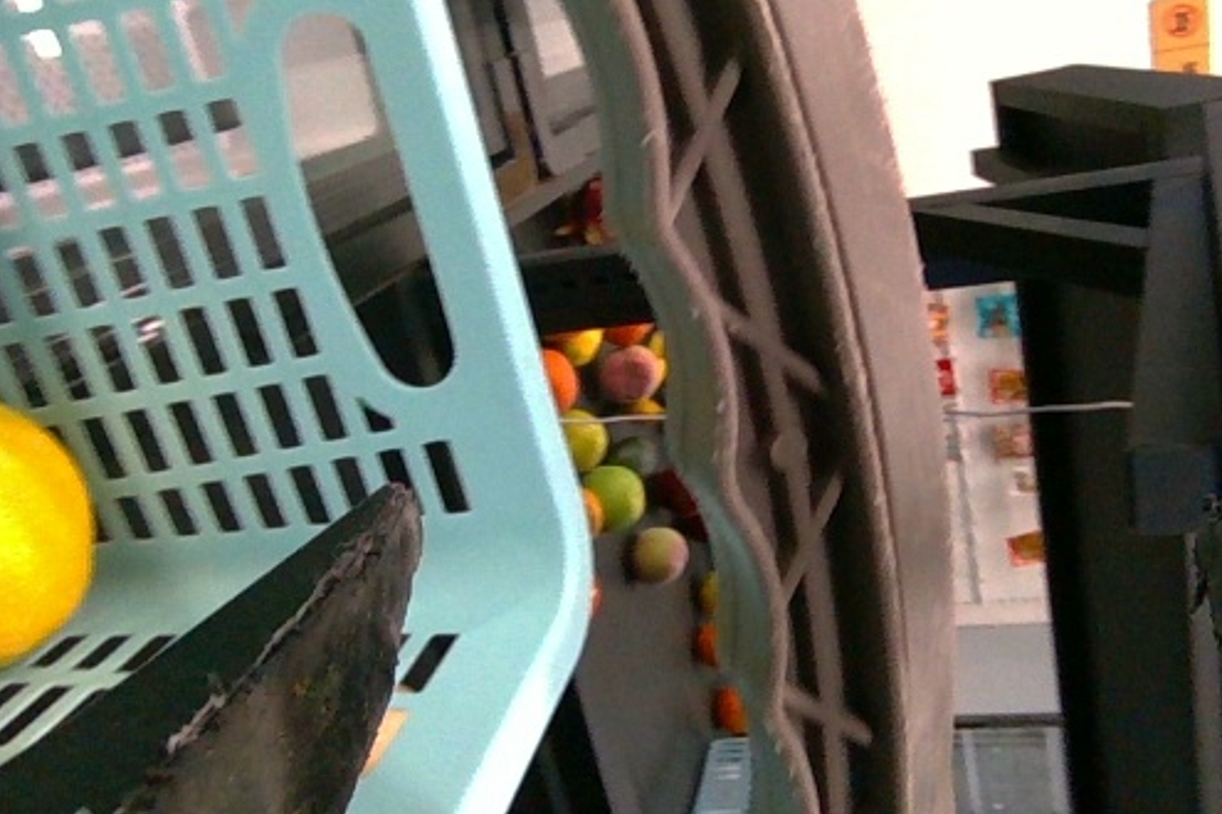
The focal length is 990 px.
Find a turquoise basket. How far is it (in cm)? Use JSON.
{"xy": [230, 208], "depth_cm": 28.3}
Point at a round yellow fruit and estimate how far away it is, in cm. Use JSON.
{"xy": [1, 531], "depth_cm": 26.5}
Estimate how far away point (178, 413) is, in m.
0.308
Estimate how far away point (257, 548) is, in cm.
31.3
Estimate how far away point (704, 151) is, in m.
0.073
